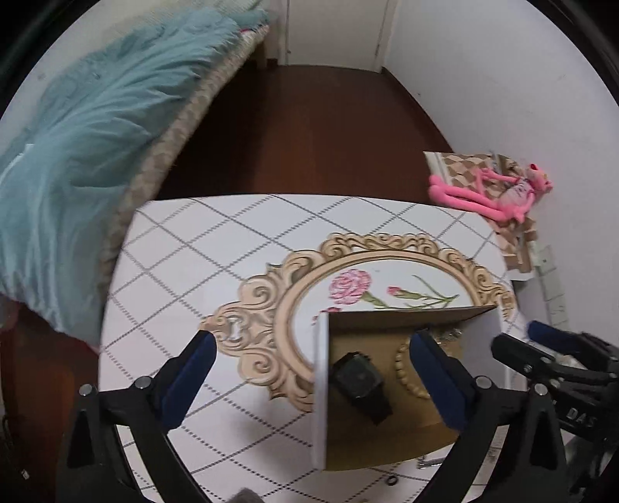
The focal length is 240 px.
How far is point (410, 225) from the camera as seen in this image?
0.296 meters

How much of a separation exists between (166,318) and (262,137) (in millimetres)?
1055

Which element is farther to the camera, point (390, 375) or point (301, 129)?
point (301, 129)

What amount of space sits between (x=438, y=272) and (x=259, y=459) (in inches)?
11.62

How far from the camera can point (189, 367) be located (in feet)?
0.261

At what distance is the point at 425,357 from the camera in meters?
0.091

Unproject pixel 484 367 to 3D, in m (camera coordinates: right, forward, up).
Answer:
(0.180, 0.181, -0.109)

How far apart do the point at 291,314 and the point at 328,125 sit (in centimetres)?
117.8

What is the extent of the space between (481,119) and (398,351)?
44.60 inches

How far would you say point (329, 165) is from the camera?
96.9cm

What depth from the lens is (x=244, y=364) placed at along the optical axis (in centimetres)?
21.1

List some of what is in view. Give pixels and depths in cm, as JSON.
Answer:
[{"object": "bare table", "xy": [174, 271], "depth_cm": 24.6}]

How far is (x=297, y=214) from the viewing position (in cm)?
29.0

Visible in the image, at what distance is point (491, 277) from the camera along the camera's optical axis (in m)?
0.272

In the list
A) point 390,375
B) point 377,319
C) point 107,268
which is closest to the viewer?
point 377,319

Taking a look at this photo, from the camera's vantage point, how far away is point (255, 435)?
0.593 ft

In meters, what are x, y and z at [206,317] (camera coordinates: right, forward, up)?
(-0.110, 0.228, -0.057)

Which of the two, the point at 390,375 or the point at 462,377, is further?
the point at 390,375
